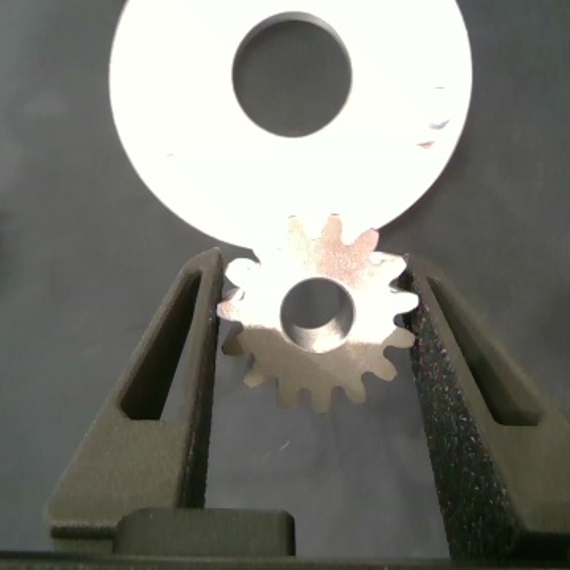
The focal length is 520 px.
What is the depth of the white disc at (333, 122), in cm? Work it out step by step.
Actual size ≈ 13.4 cm
Edges: (116, 122), (463, 122)
Apparent size = 463 − 116 = 347 px
Depth = focal length × actual size ÷ apparent size = 520 × 13.4 ÷ 347 = 20.1 cm
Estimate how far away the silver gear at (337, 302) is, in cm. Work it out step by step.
Actual size ≈ 3.8 cm
Edges: (250, 366), (399, 257)
Apparent size = √((399 − 250)² + (366 − 257)²) = 185 px
Depth = focal length × actual size ÷ apparent size = 520 × 3.8 ÷ 185 = 10.7 cm
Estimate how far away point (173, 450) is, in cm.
7.1
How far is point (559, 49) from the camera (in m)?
0.203
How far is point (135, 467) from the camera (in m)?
0.069
